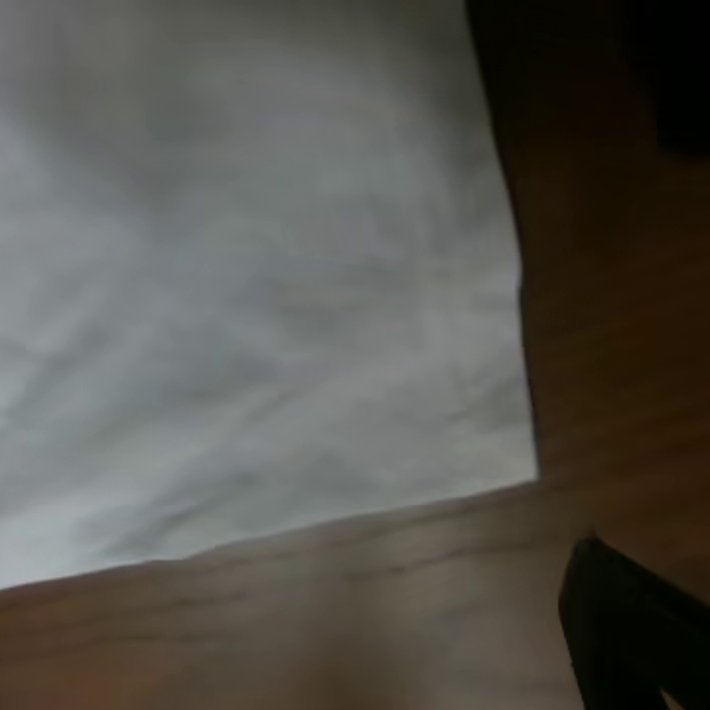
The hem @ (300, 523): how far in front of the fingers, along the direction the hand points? 6.8 centimetres
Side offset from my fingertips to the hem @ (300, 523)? 0.7 centimetres right
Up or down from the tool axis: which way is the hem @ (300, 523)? down
